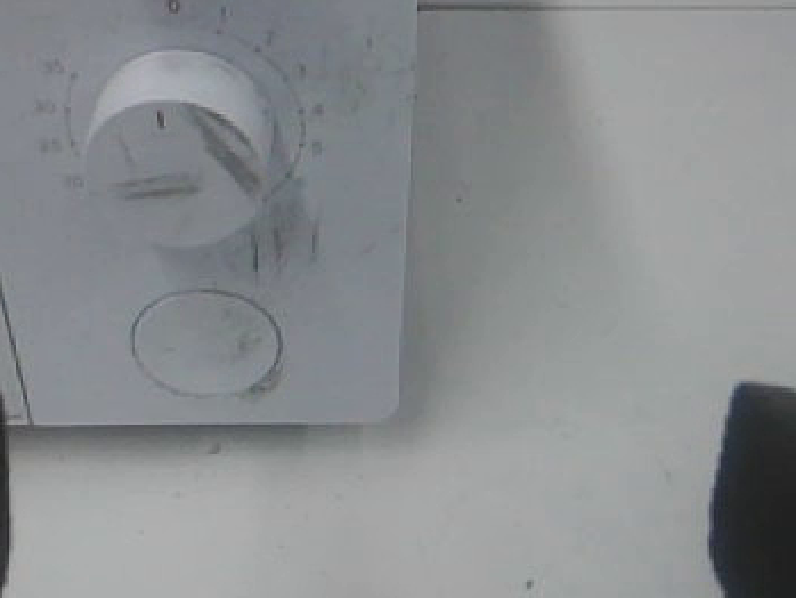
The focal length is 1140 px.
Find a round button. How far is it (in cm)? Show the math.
Position in the image: (206, 345)
Endpoints: (131, 342), (281, 342)
Apparent size = 281 - 131 = 150 px
Physical size ≈ 3.6 cm
Distance = focal length · physical size / apparent size = 1140 · 3.6 / 150 = 27.4 cm
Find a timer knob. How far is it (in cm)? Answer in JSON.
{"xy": [172, 151], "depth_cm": 22.4}
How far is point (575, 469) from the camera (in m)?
0.31
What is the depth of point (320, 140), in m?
0.24
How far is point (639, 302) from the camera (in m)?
0.36
